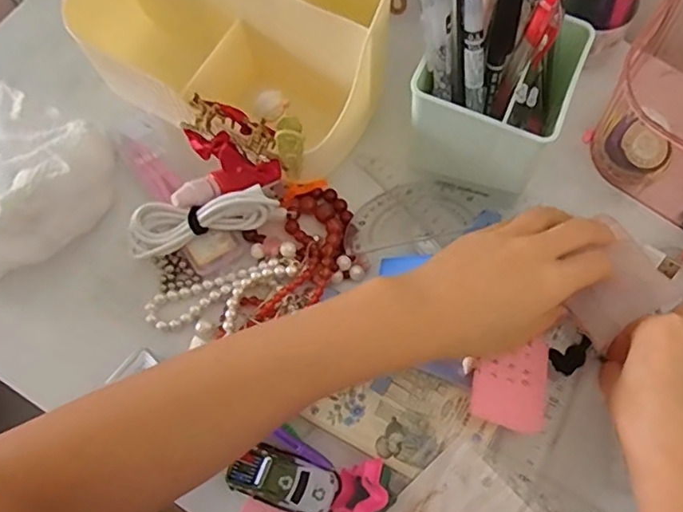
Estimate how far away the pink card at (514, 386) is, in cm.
32.9
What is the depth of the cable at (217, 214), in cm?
34.8
